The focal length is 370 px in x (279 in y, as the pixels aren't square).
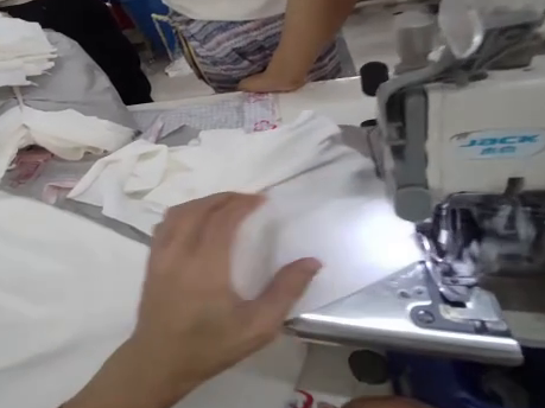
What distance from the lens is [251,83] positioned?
570 mm

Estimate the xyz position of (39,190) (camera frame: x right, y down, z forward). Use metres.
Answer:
(-0.343, -0.017, 0.499)

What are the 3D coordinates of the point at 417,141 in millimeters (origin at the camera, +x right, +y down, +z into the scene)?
(62, -39, 190)

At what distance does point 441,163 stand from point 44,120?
1.453ft

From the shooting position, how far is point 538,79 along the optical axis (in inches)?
6.58

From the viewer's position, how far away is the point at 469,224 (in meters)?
0.237

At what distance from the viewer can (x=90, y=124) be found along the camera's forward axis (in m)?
0.454

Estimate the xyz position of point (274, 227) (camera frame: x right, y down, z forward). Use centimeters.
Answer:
(-0.1, 2.1, 28.9)

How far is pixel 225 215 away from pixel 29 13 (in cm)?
92.8

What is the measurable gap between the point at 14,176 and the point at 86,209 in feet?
0.598

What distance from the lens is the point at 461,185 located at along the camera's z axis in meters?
0.209

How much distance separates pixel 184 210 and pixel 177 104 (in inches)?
16.08

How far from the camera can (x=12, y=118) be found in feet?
1.302

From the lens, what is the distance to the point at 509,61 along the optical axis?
0.181 meters

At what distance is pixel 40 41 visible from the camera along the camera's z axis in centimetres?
42.6

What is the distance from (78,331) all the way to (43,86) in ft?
1.317

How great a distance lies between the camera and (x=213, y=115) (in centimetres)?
54.9
